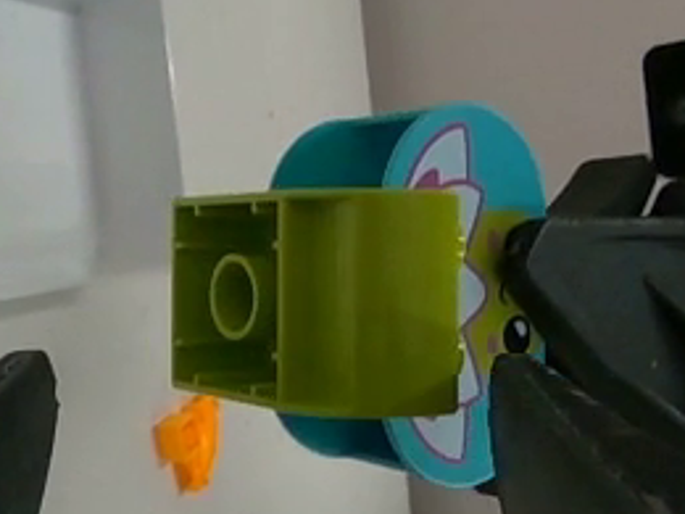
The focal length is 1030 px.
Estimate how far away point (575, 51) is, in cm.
70.3
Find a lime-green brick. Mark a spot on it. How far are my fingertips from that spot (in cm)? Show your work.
Where the fingertips would meet: pixel (283, 375), depth ~ 14.9 cm
Lime-green brick: pixel (314, 299), depth ~ 14.6 cm
Ahead = object depth - fingertip depth = 14.6 - 14.9 = -0.3 cm
Right of the fingertips ~ 0.5 cm
Down from the fingertips ~ -1.1 cm
Distance = sqrt(ahead**2 + right**2 + down**2) = sqrt((-0.3)**2 + 0.5**2 + (-1.1)**2) = 1.2 cm
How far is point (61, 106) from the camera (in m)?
0.364
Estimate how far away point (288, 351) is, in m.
0.147
